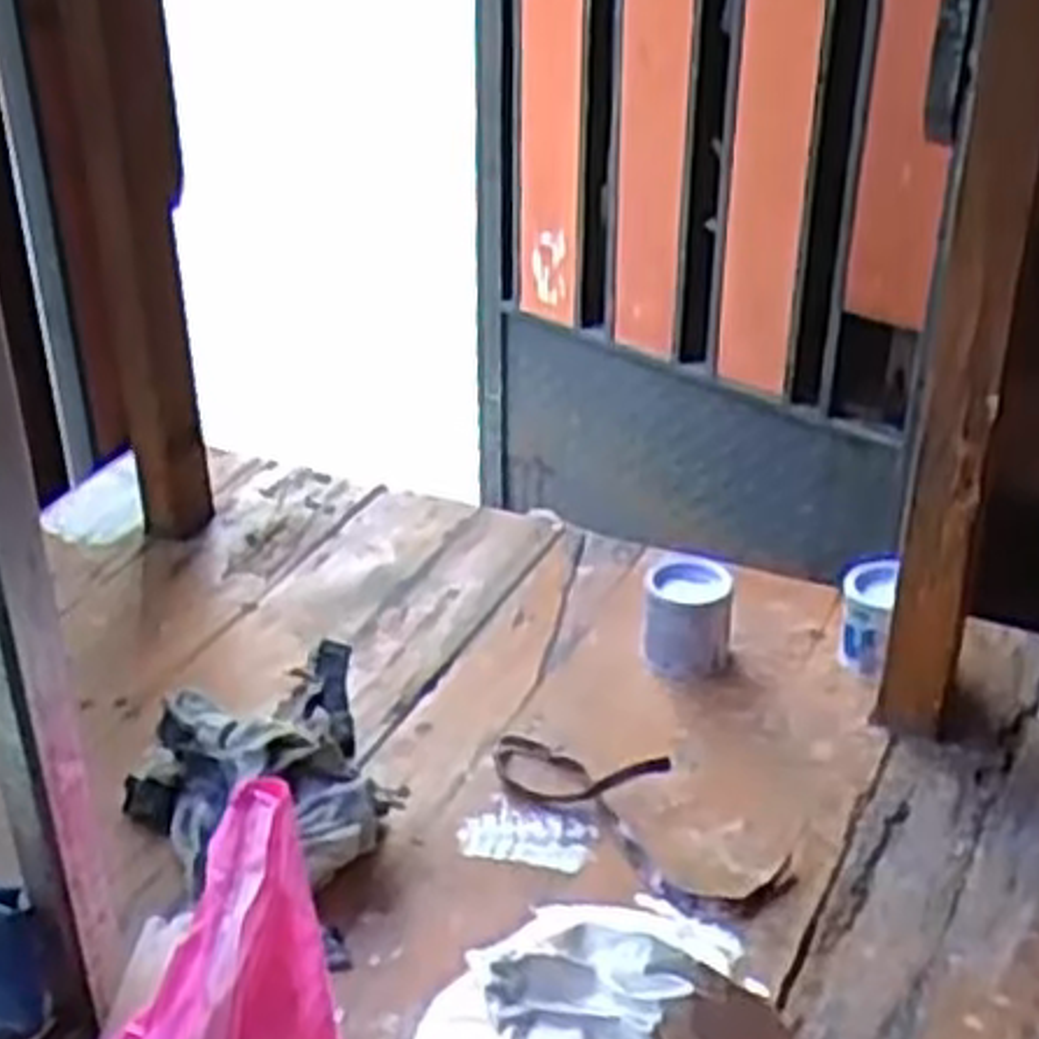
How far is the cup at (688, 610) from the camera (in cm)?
96.3
